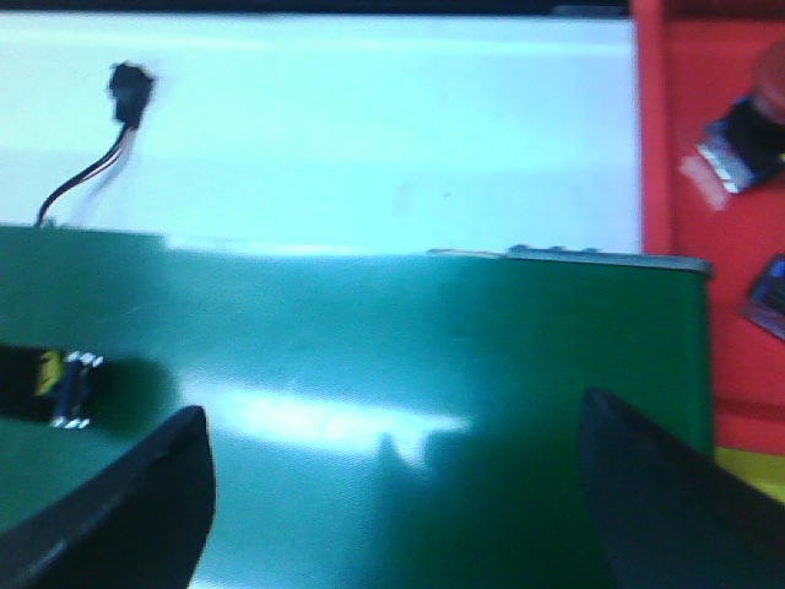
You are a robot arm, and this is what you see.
how far sideways is the red plastic tray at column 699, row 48 from the tool tip
[cm]
Answer:
16.8 cm to the right
What's the distance to the red plastic tray from the camera position in cm?
Answer:
33.9 cm
